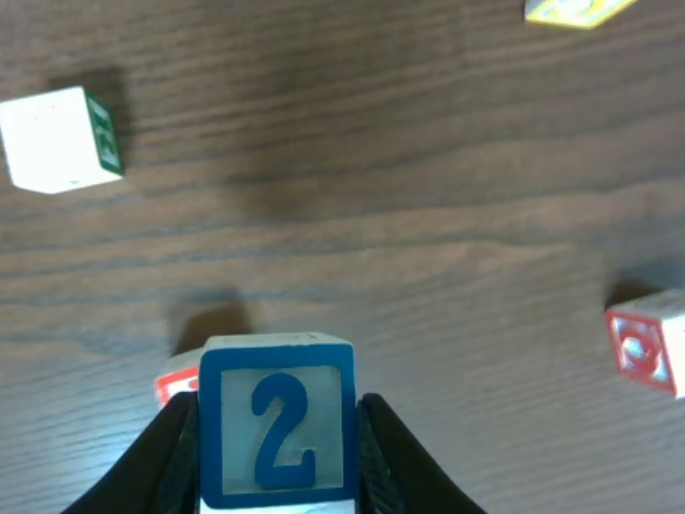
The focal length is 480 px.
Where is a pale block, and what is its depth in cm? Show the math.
Position in the image: (276, 376)
Endpoints: (201, 421), (356, 419)
Size in pixels = sqrt((356 - 201)^2 + (421 - 419)^2) = 155 px
Actual size ≈ 2.8 cm
Depth = focal length * actual size / size in pixels = 480 * 2.8 / 155 = 8.7 cm
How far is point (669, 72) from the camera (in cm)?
20.1
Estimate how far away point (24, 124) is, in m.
0.163
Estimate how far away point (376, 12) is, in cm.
19.6
